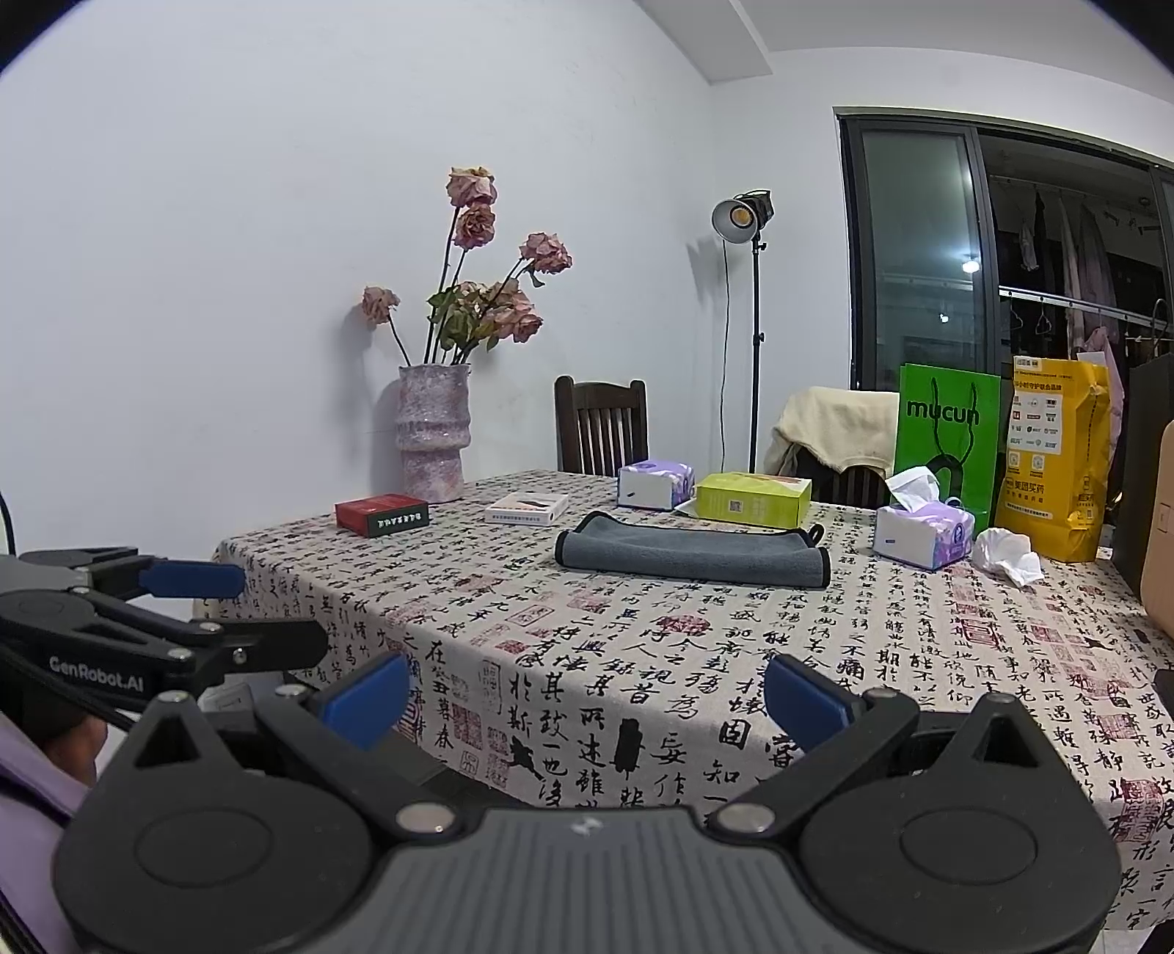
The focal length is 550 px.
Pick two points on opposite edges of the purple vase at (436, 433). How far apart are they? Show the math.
Real size: about 12.8 cm
Endpoints: (397, 433), (469, 433)
Apparent size = 469 - 397 = 72 px
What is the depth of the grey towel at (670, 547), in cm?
59.9
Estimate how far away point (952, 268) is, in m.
1.798
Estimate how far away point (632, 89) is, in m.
1.470
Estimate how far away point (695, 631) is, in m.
0.446
